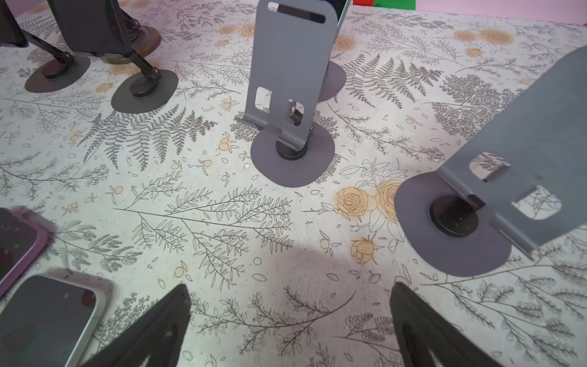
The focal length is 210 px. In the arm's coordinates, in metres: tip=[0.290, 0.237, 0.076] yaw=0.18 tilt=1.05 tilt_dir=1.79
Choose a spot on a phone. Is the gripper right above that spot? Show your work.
Phone: at (52, 314)
Going straight down, the gripper lands at: (292, 304)
Offset right in the image ≈ -0.172 m
Offset up in the image ≈ -0.004 m
Image right, in the arm's axes = (cos(yaw), sin(yaw)) = (cos(0.18), sin(0.18)) = (0.984, 0.179)
Image up, in the arm's axes = (-sin(yaw), cos(yaw)) = (-0.179, 0.984)
Move = offset right × image right + offset up × image up = -0.172 × (0.984, 0.179) + (-0.004) × (-0.179, 0.984) = (-0.169, -0.035) m
New position = tip + move = (0.290, 0.237) + (-0.169, -0.035) = (0.121, 0.202) m
Length of the move = √((-0.169)² + (-0.035)²) = 0.173 m
Lined up (within 0.02 m)? 0.173 ≥ 0.02, so no
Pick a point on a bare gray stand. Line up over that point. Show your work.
Bare gray stand: at (516, 131)
Going straight down, the gripper lands at: (292, 304)
Offset right in the image ≈ 0.123 m
Offset up in the image ≈ 0.068 m
Image right, in the arm's axes = (cos(yaw), sin(yaw)) = (cos(0.18), sin(0.18)) = (0.984, 0.179)
Image up, in the arm's axes = (-sin(yaw), cos(yaw)) = (-0.179, 0.984)
Move = offset right × image right + offset up × image up = 0.123 × (0.984, 0.179) + 0.068 × (-0.179, 0.984) = (0.109, 0.089) m
New position = tip + move = (0.290, 0.237) + (0.109, 0.089) = (0.399, 0.326) m
Length of the move = √(0.109² + 0.089²) = 0.141 m
Lined up before moving (within 0.02 m)? 0.141 ≥ 0.02, so no
